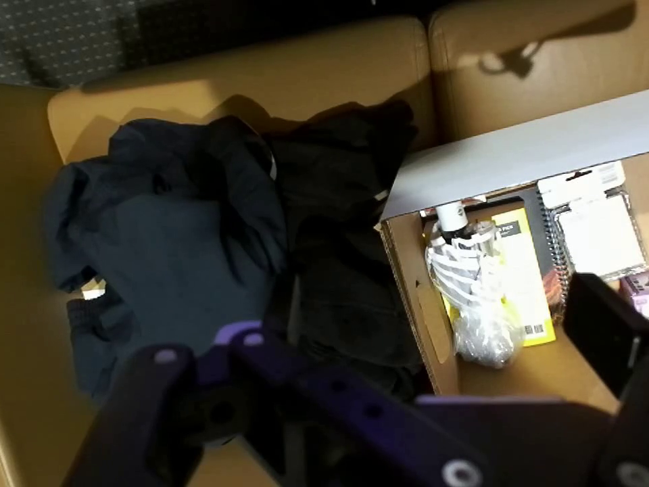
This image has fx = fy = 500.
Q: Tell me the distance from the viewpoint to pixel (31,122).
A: 748 millimetres
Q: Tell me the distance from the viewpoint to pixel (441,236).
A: 634 millimetres
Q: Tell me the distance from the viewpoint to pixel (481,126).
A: 682 millimetres
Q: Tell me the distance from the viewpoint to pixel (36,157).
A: 745 millimetres
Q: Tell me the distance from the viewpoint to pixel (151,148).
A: 655 millimetres
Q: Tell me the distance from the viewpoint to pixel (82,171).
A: 634 millimetres
